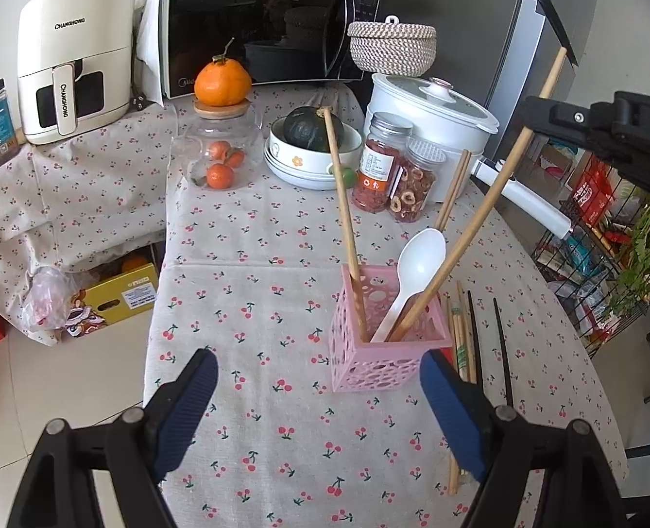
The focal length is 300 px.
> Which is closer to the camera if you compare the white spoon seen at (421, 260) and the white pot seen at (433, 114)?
white spoon
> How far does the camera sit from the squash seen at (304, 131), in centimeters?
41.9
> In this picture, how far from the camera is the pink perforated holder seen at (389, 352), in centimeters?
20.0
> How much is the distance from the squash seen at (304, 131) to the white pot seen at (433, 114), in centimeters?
19.4
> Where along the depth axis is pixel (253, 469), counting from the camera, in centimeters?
19.9
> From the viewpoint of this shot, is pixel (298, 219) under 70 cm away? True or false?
true
